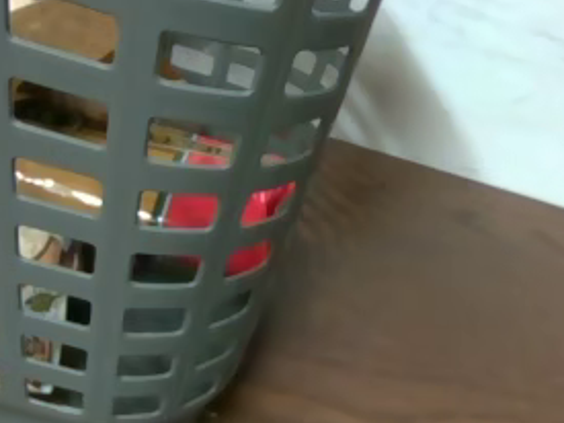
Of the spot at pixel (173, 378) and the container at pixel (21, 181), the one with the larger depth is the spot at pixel (173, 378).
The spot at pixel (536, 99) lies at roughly five hundred seventy-four millimetres from the camera.
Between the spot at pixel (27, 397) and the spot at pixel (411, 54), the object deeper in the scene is the spot at pixel (411, 54).
